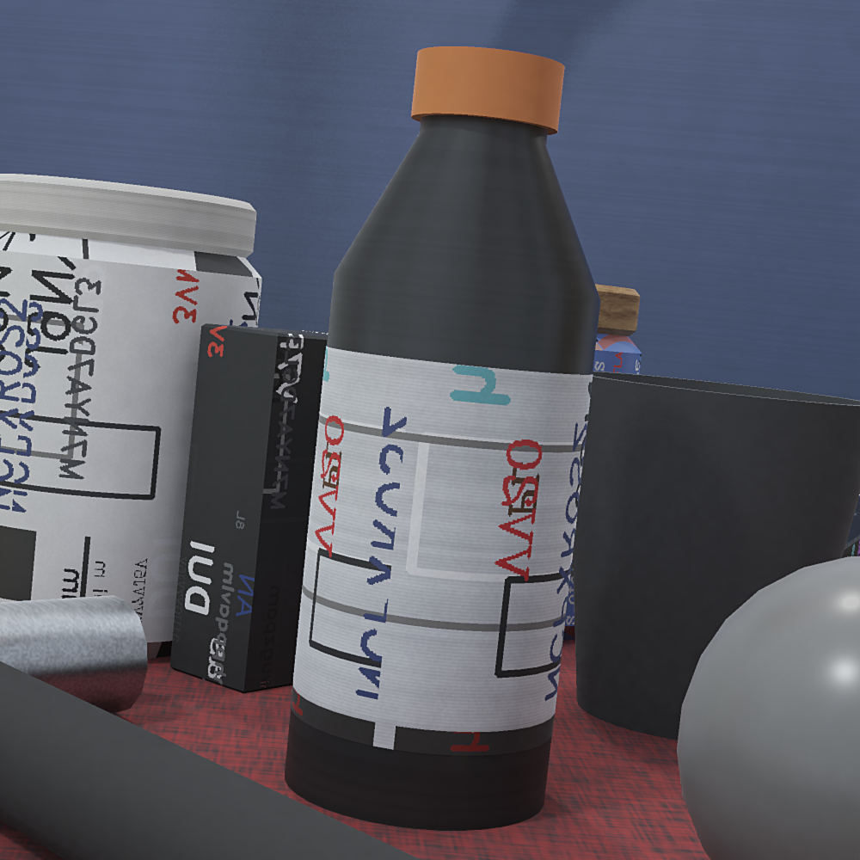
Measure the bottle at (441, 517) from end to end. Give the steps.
Real span ≈ 15.2 cm
Edges: (409, 827), (492, 48)
Span in the image = √((492 − 409)² + (827 − 48)²) = 783 px
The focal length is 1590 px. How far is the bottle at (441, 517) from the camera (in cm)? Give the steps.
Distance from the camera = focal length × real span ÷ span in the image = 1590 × 15.2 ÷ 783 = 30.9 cm
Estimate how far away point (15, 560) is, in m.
0.406
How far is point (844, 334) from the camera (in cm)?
94.8
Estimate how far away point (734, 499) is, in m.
0.380
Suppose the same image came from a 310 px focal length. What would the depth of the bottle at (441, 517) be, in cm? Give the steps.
Distance from the camera = focal length × real span ÷ span in the image = 310 × 15.2 ÷ 783 = 6.0 cm
